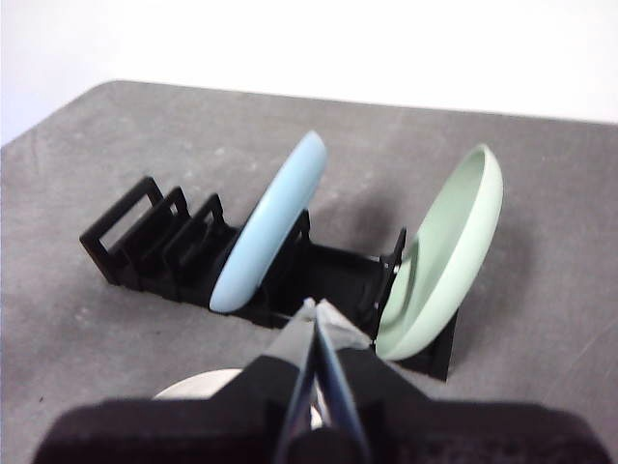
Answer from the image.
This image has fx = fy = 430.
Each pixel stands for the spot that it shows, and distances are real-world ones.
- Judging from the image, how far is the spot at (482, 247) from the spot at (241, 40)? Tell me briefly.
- 66.9cm
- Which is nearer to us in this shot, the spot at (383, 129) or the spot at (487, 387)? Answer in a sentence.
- The nearer one is the spot at (487, 387).
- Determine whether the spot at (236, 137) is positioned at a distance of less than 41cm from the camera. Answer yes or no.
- No.
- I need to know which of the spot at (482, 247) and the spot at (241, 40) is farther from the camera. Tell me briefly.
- The spot at (241, 40), by depth.
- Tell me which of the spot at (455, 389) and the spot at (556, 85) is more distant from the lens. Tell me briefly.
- The spot at (556, 85), by depth.
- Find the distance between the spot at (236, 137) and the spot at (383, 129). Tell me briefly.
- ~24.8cm
